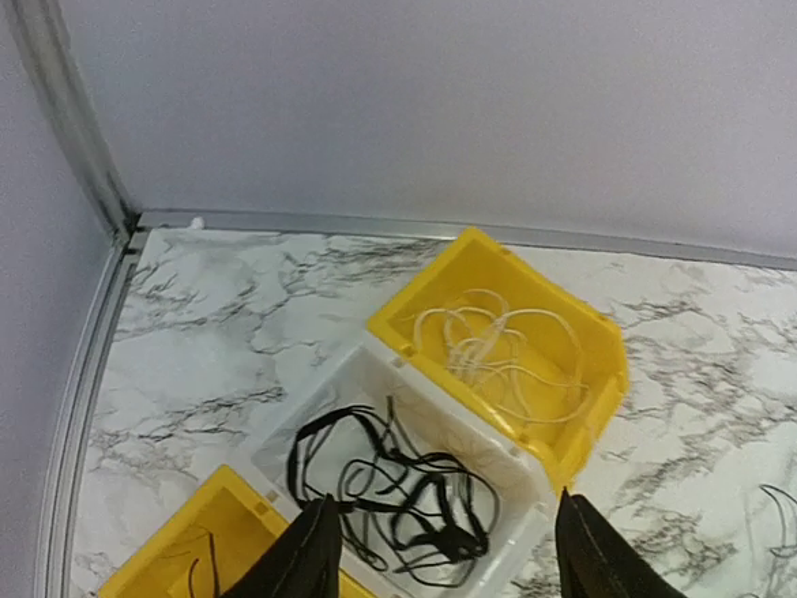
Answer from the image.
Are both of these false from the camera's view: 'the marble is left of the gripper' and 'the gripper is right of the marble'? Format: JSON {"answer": "yes"}
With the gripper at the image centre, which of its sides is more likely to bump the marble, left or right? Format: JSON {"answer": "right"}
